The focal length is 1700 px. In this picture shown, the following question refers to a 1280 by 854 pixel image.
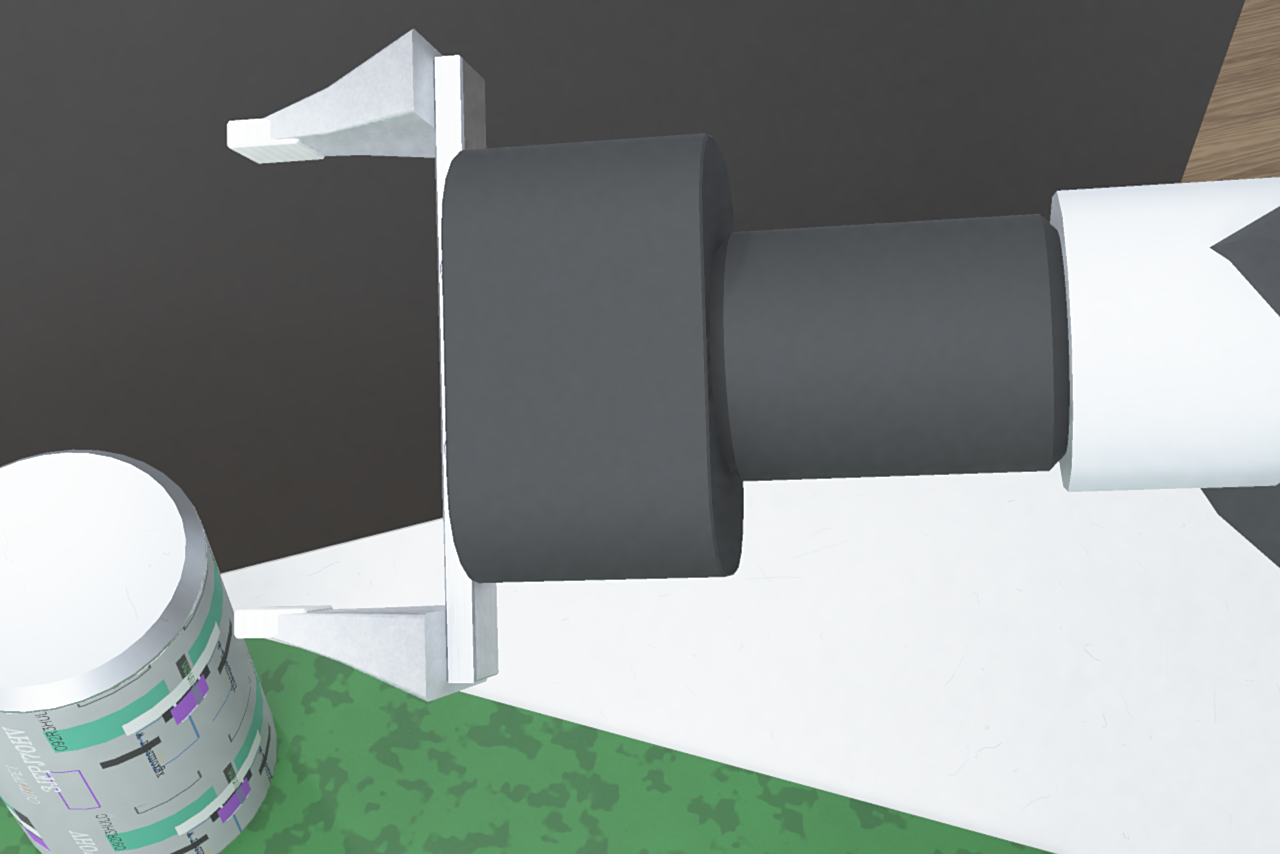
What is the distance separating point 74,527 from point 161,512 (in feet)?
0.068

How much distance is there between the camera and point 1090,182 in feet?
2.958

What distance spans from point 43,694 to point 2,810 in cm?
12.0

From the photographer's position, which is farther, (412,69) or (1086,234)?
(412,69)

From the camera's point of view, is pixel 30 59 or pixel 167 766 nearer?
pixel 167 766

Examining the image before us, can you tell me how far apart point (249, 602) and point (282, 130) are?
226 millimetres

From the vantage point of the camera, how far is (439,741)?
498 millimetres

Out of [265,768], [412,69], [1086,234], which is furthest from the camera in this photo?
[265,768]

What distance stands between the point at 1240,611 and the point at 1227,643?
1.3 cm

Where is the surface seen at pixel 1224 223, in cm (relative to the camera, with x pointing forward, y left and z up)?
(29.5, -10.1, 3.5)

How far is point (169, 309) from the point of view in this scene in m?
0.770

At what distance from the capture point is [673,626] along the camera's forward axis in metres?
0.524

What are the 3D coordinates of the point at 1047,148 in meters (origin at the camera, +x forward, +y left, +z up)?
(0.869, -0.208, 0.142)

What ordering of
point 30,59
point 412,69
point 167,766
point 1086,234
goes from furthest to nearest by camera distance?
point 30,59
point 167,766
point 412,69
point 1086,234

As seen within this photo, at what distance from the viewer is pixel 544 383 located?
310 mm

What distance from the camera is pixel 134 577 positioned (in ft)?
1.322

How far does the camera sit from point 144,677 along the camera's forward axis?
396 millimetres

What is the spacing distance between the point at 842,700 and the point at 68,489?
0.230 m

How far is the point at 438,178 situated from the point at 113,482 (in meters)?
0.139

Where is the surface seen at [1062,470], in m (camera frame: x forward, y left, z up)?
(0.327, -0.081, -0.008)

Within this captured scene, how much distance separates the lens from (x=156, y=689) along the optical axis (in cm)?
40.2

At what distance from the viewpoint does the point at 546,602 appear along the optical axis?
0.529m

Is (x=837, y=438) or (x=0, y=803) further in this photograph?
(x=0, y=803)
